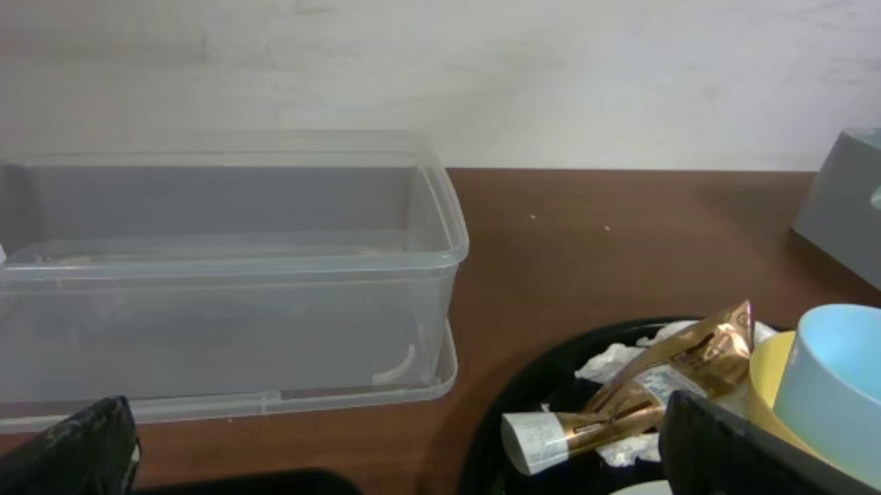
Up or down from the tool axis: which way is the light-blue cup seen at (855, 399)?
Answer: You'd move down.
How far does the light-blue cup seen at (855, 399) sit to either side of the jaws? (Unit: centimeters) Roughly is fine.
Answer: Just about 19 centimeters right.
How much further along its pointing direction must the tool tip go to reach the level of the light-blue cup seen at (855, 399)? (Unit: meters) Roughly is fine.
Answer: 0.10 meters from the fingertips.
